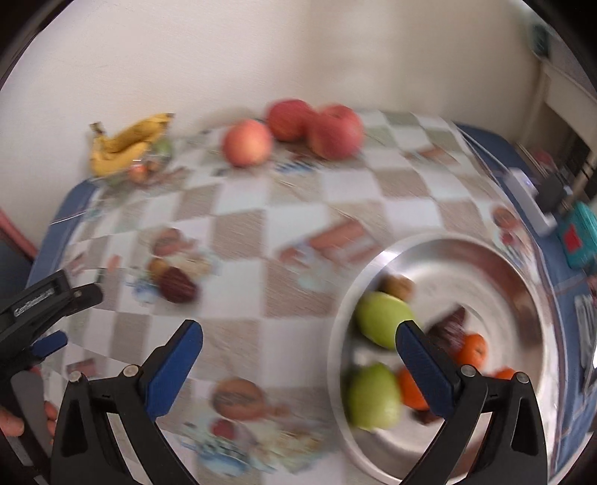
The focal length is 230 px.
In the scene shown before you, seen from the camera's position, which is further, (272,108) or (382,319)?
(272,108)

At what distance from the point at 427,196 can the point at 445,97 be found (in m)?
0.293

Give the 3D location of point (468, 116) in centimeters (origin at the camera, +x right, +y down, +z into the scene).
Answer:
(37.1, -30.3, 32.0)

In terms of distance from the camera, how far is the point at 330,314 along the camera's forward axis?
0.189 metres

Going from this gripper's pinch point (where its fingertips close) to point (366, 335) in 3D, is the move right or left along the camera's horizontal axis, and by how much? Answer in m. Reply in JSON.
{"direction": "right", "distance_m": 0.051}

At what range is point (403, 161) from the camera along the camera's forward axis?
0.905 feet

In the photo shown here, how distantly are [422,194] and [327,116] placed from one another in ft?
0.490

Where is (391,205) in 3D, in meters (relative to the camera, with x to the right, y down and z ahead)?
(0.102, -0.055, 0.230)

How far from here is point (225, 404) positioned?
0.514 ft

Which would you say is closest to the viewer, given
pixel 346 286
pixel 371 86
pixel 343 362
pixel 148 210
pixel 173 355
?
pixel 173 355

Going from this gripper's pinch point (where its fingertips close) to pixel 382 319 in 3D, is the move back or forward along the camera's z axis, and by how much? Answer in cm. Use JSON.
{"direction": "forward", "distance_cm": 2.1}

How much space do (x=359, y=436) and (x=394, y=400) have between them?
0.037 metres

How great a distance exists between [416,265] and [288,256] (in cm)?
12.2

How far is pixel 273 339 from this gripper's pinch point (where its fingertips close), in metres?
0.068

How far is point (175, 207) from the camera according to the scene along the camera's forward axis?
0.901ft

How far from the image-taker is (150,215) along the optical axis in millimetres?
277

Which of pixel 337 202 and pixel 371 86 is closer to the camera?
pixel 337 202

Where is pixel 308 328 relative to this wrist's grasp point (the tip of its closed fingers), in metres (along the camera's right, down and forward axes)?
(0.009, 0.024, 0.057)

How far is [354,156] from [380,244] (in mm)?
148

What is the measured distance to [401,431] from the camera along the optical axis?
129mm

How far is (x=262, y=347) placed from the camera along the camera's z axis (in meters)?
0.182

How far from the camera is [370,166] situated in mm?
272

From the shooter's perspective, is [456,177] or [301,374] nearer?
[301,374]

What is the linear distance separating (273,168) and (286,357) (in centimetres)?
23.0

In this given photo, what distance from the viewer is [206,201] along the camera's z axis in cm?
26.9

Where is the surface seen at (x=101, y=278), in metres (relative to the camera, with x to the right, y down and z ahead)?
(-0.279, 0.031, 0.236)

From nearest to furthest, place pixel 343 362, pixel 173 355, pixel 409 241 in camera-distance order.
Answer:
pixel 173 355, pixel 343 362, pixel 409 241
